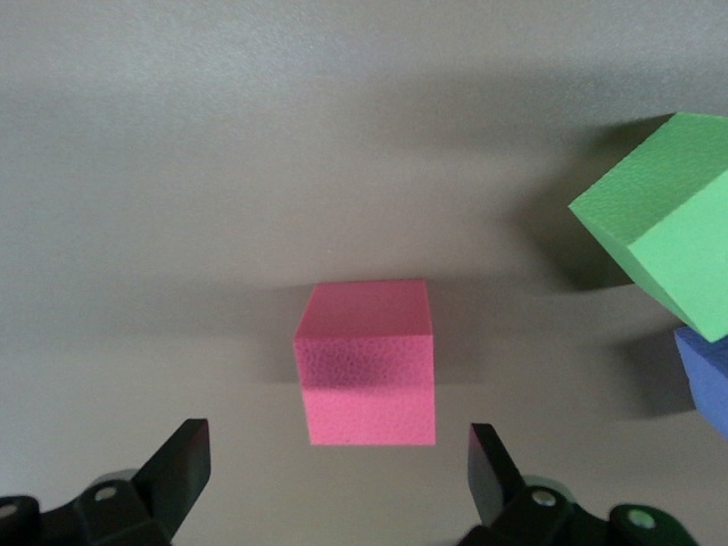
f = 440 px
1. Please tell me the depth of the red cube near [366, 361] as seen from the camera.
The range from the camera to the red cube near [366, 361] is 19.1 cm.
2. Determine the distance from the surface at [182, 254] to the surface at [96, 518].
Straight-line distance, the surface at [182, 254] to the surface at [96, 518]: 16.6 cm.
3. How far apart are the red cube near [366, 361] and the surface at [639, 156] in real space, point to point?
Taking depth into account, the red cube near [366, 361] and the surface at [639, 156] are 15.5 cm apart.
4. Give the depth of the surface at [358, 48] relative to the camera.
The surface at [358, 48] lies at roughly 19.6 cm from the camera.
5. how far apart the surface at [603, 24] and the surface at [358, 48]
The straight-line distance between the surface at [603, 24] and the surface at [358, 48] is 10.6 cm.
